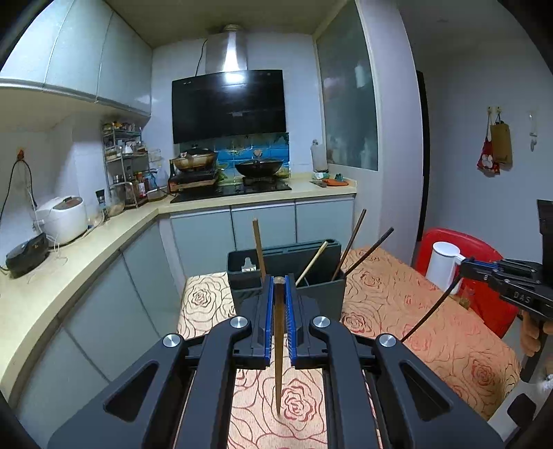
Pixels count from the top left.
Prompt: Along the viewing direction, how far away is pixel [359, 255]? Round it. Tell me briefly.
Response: Looks like 67 cm.

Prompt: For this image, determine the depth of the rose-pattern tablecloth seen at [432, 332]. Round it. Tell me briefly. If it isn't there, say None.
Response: Roughly 32 cm from the viewpoint.

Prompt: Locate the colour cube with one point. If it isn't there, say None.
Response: None

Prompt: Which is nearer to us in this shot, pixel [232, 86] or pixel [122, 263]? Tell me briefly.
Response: Going with pixel [122, 263].

